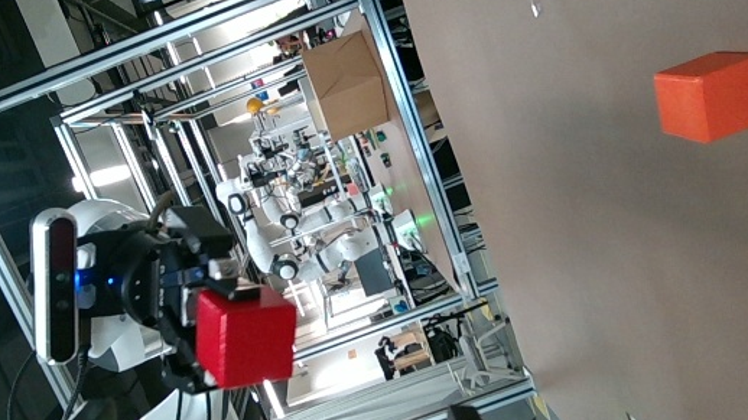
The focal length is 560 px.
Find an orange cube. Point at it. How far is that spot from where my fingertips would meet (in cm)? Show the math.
Where the fingertips would meet: pixel (286, 415), depth ≈ 16.4 cm
Orange cube: pixel (712, 97), depth ≈ 38.5 cm
Forward = object depth - fingertip depth = 38.5 - 16.4 = 22.1 cm
Right of the fingertips ≈ 28.2 cm
Down from the fingertips ≈ -13.9 cm
Straight-line distance = sqrt(forward^2 + right^2 + down^2) = sqrt(22.1^2 + 28.2^2 + (-13.9)^2) = 38.4 cm
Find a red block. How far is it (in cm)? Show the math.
Pixel: (243, 335)
Edge pixels: (197, 337), (293, 337)
Size in pixels = 293 - 197 = 96 px
Physical size ≈ 7.1 cm
Distance from the camera = focal length * physical size / size in pixels = 560 * 7.1 / 96 = 41.4 cm
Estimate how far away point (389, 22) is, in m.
2.065
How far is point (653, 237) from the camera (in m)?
0.607
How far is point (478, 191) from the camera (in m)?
1.296
